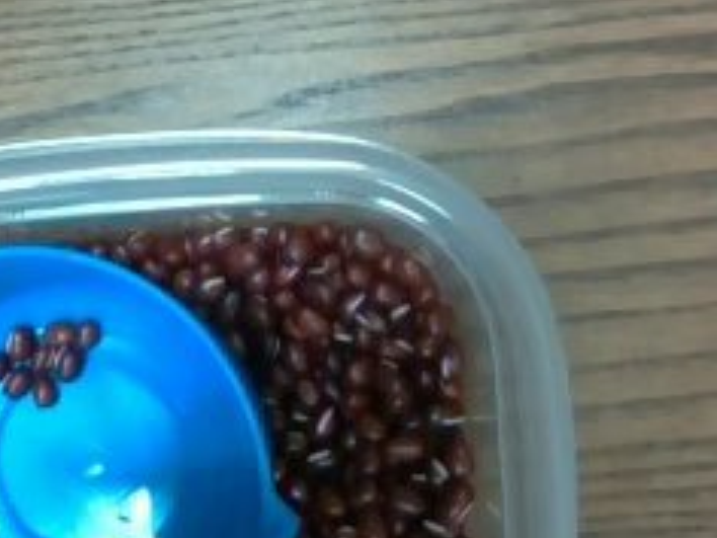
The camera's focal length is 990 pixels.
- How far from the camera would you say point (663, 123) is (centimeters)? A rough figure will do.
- The distance from the camera to point (663, 123) is 24 cm.
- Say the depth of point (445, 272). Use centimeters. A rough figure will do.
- The depth of point (445, 272) is 20 cm.
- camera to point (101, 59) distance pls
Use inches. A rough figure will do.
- The depth of point (101, 59) is 9 in.
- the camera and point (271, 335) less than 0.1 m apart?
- No.
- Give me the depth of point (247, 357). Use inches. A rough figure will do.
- The camera sees point (247, 357) at a depth of 8 in.
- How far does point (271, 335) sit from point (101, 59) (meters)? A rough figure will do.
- Taking depth into account, point (101, 59) and point (271, 335) are 0.09 m apart.
